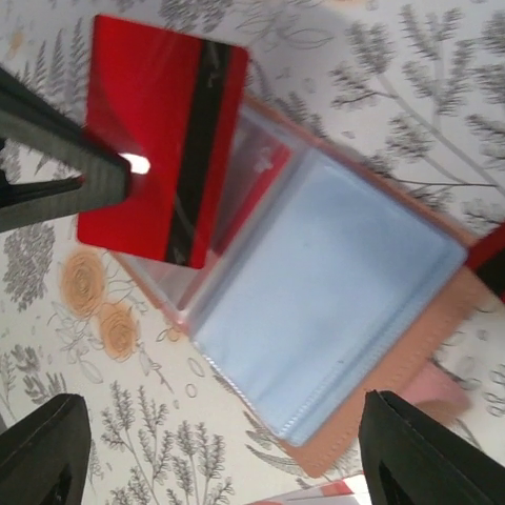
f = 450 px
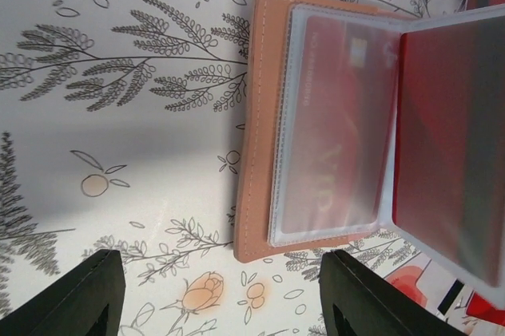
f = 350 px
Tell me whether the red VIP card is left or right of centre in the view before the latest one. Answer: Left.
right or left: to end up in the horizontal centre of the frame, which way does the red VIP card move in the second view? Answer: Left.
